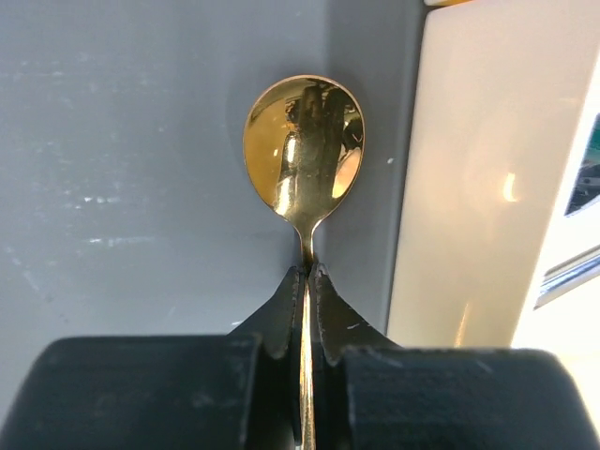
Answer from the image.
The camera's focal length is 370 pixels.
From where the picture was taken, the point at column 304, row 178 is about 12 cm away.
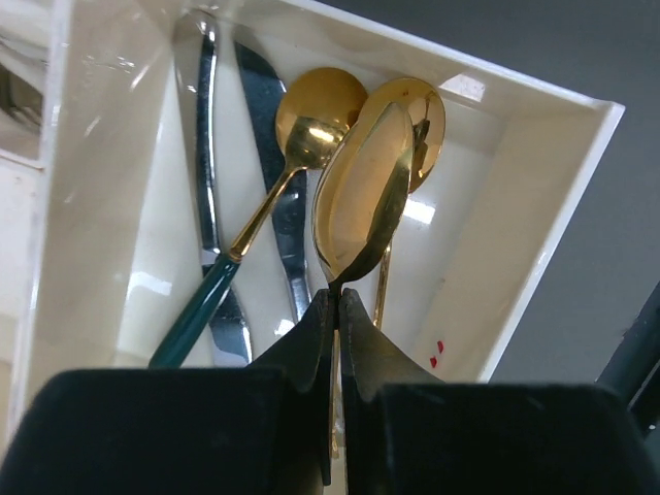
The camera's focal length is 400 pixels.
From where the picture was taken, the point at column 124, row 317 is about 22 cm away.
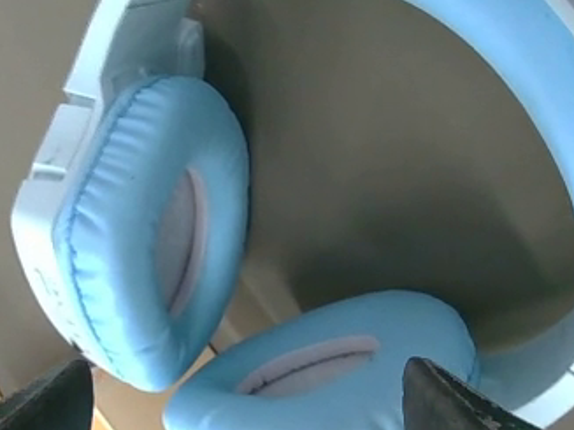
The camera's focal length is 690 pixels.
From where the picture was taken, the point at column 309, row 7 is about 23 cm away.
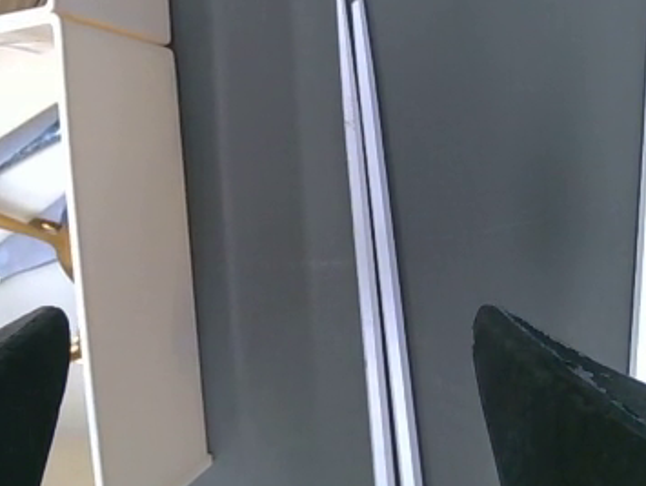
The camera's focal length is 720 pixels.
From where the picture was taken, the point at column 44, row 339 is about 13 cm away.
